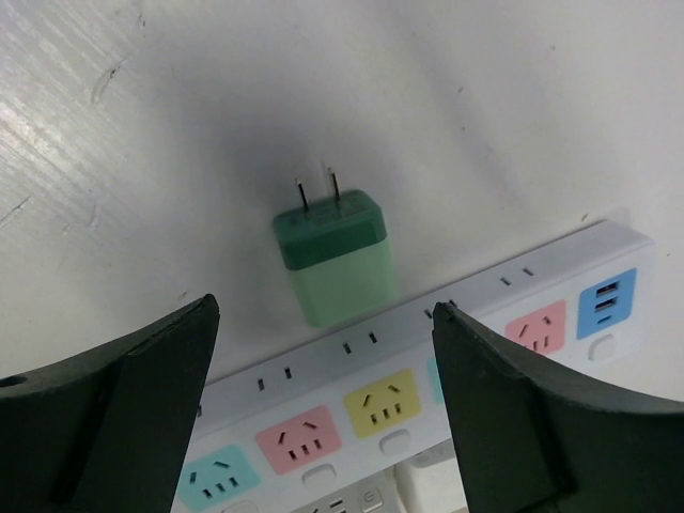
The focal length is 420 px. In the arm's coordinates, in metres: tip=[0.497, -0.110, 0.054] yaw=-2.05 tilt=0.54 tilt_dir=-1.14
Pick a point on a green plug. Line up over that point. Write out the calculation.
Green plug: pixel (333, 257)
Where the gripper would land: (313, 289)
Gap right in the picture ≈ 0.008 m
Gap up in the picture ≈ 0.013 m
Picture right, in the arm's axes = (cos(yaw), sin(yaw)) = (cos(-2.05), sin(-2.05)) = (-0.461, -0.887)
Picture up, in the arm's axes = (-sin(yaw), cos(yaw)) = (0.887, -0.461)
Move = gap right × picture right + gap up × picture up = 0.008 × (-0.461, -0.887) + 0.013 × (0.887, -0.461) = (0.008, -0.013) m
Goal = tip + move = (0.497, -0.110) + (0.008, -0.013) = (0.505, -0.123) m
Distance to move = √(0.008² + (-0.013)²) = 0.015 m
Lined up to begin with (within 0.02 m)? 0.015 < 0.02, so yes
